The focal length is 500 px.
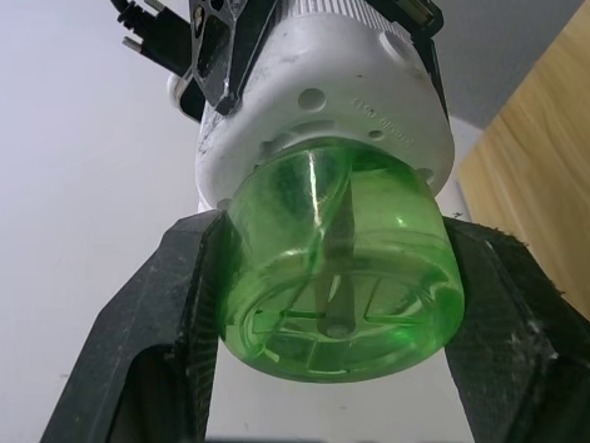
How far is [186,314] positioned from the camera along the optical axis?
66 mm

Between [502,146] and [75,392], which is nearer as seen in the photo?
[75,392]

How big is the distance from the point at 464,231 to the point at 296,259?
3.3 cm

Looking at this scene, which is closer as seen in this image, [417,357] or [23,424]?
[417,357]

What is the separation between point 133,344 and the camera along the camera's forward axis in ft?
0.21

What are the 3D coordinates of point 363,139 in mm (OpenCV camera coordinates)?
(14, -16, 98)

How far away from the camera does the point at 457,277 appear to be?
0.08 metres

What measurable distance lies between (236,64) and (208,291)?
4.8cm

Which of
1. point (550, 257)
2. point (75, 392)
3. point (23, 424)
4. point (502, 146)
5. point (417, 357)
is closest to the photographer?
point (75, 392)

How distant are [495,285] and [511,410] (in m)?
0.02

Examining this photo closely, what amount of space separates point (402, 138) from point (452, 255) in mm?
28

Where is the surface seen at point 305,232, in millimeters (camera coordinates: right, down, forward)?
(2, 2, 80)

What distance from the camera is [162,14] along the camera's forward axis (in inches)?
6.59

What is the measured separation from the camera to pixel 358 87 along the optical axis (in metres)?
0.09

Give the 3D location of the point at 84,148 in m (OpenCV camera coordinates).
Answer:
(-0.180, -0.063, 0.422)

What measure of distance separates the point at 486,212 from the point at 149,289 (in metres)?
0.51

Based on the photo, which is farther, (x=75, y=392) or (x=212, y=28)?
(x=212, y=28)

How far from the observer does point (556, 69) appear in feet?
1.54

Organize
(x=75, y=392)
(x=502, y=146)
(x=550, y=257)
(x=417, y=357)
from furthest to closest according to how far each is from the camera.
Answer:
(x=502, y=146) → (x=550, y=257) → (x=417, y=357) → (x=75, y=392)

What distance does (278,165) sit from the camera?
0.314 ft

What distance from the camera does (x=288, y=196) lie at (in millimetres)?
88

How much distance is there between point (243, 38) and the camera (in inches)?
4.01

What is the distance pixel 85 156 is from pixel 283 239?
38.2 centimetres
